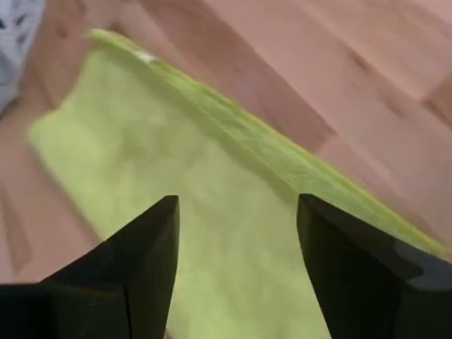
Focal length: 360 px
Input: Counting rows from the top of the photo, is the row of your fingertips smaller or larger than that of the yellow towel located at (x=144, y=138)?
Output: The row number is larger for the fingertips.
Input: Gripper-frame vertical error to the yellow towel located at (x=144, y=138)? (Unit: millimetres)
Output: Move the gripper 38 mm down.
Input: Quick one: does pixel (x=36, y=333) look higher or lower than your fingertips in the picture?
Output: In the picture, pixel (x=36, y=333) appears lower than the fingertips.
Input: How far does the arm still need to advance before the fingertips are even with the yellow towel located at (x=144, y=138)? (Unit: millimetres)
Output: 180 mm from the fingertips.
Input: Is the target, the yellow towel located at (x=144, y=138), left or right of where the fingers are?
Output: Left for the yellow towel located at (x=144, y=138).
